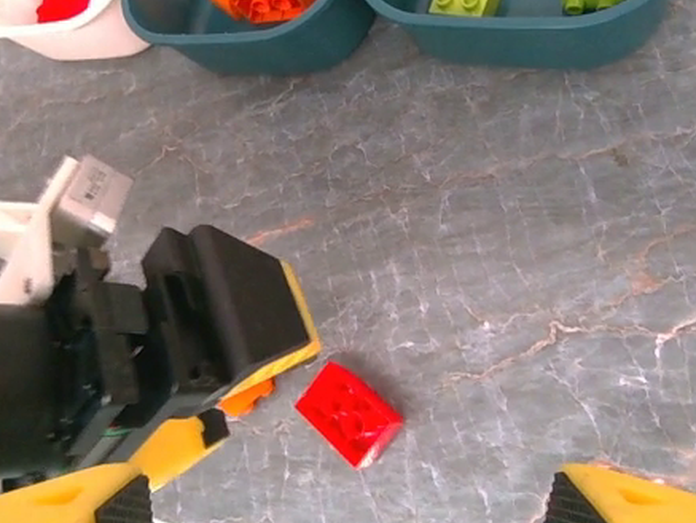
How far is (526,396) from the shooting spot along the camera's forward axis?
0.309m

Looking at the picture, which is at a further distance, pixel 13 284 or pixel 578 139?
pixel 578 139

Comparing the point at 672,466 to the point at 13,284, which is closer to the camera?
the point at 13,284

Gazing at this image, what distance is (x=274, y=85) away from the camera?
1.353 ft

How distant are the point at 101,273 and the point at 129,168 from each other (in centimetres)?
26.9

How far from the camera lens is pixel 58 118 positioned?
1.617 ft

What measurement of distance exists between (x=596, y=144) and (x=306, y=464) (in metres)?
0.232

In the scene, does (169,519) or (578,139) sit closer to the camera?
(578,139)

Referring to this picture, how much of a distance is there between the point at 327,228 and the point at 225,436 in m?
0.136

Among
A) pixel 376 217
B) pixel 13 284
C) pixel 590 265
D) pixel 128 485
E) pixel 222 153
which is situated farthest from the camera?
pixel 222 153

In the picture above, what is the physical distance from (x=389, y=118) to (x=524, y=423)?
0.617ft

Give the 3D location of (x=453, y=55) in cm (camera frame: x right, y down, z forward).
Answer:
(5.7, -11.3, 33.9)

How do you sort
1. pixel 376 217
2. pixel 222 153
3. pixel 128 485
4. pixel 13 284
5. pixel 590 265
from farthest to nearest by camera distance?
pixel 222 153
pixel 376 217
pixel 590 265
pixel 13 284
pixel 128 485

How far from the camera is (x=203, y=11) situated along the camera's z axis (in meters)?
0.443

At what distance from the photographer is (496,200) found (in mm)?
336

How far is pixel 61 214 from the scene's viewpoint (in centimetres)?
23.7

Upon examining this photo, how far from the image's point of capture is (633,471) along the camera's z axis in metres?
0.283

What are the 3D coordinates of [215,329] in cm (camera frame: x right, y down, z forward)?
(-4.2, 2.2, 20.0)

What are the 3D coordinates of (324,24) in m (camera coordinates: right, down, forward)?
(-0.013, -0.130, 0.341)

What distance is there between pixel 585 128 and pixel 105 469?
30.2 centimetres

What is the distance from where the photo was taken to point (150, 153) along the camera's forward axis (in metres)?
0.444

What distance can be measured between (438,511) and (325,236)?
16.3 centimetres

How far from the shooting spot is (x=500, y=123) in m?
0.344
